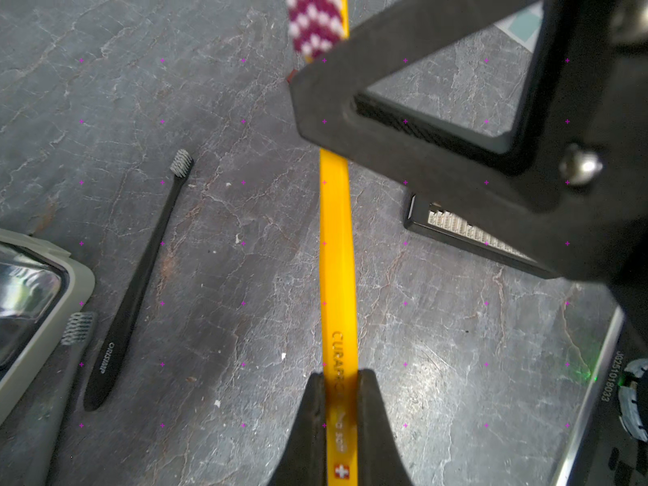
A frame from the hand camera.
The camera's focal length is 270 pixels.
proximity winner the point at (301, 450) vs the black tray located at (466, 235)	the point at (301, 450)
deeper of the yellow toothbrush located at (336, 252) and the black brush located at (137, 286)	the black brush
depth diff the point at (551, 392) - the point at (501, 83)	-8 cm
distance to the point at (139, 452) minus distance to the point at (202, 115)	-6 cm
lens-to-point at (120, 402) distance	20 cm
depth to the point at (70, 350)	21 cm
